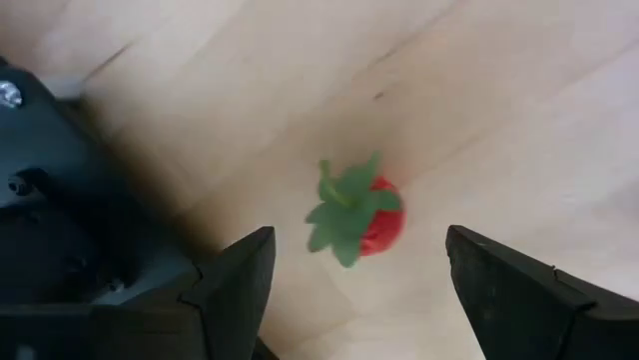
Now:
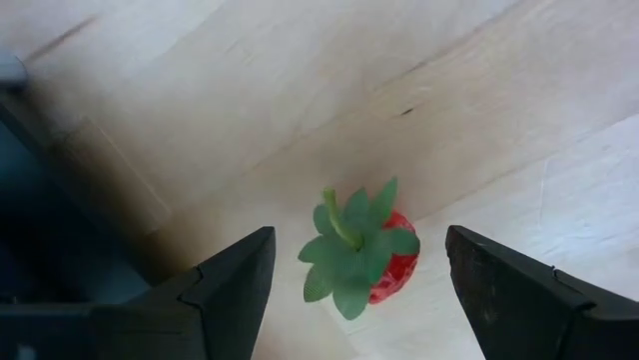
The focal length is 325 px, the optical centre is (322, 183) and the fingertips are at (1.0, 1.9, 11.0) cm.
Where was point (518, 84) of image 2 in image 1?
[470, 64]
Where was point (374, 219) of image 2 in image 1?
[364, 185]
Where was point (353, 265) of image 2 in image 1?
[348, 222]
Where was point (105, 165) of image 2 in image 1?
[142, 160]
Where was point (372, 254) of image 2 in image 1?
[363, 212]
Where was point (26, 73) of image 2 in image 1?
[82, 91]
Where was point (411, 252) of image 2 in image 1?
[395, 208]
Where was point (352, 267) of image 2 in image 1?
[347, 224]
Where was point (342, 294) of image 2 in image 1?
[339, 247]
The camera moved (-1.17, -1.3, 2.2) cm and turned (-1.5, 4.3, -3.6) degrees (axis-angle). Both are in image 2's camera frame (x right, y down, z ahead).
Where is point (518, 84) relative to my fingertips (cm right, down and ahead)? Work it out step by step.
In image 1: (470, 64)
Lens distortion: small
With the camera's turn undone = (470, 64) rotated by (1.5, -4.3, 3.6) degrees = (450, 67)
Parallax in x = 450 - 518 = -68 px
Pixels from centre = 450 - 322 = 128 px
Depth = (focal length * move right - pixels from centre * move ahead) / parallax = (325 * (-1.17) - 128 * 2.2) / (-68) = (-380.25 - 281.6) / (-68) = -661.85 / (-68) = 9.7 cm
Right of the camera = (x - centre x) * depth / focal length = (518 - 322) * 9.7 / 325 = 5.8 cm
Down from the camera = (y - centre y) * depth / focal length = (84 - 183) * 9.7 / 325 = -3.0 cm
From the fingertips = (right, down, depth) - fingertips = (5.8, -3.0, 9.7) - (1.0, 1.9, 11.0) = (4.8, -4.9, -1.3) cm
Between the fingers? no
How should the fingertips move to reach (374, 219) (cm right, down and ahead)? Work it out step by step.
In image 1: (364, 185)
Lens distortion: small
With the camera's turn undone = (364, 185) rotated by (1.5, -4.3, 3.6) degrees = (339, 178)
Parallax in y = 178 - 219 = -41 px
Pixels from centre = 178 - 183 = -5 px
Depth = (focal length * move down - pixels from centre * move ahead) / parallax = (325 * (-1.3) - (-5) * 2.2) / (-41) = (-422.5 - (-11)) / (-41) = -411.5 / (-41) = 10.0 cm
Right of the camera = (x - centre x) * depth / focal length = (374 - 322) * 10.0 / 325 = 1.6 cm
Down from the camera = (y - centre y) * depth / focal length = (219 - 183) * 10.0 / 325 = 1.1 cm
From the fingertips = (right, down, depth) - fingertips = (1.6, 1.1, 10.0) - (1.0, 1.9, 11.0) = (0.6, -0.8, -1.0) cm
Between the fingers? maybe
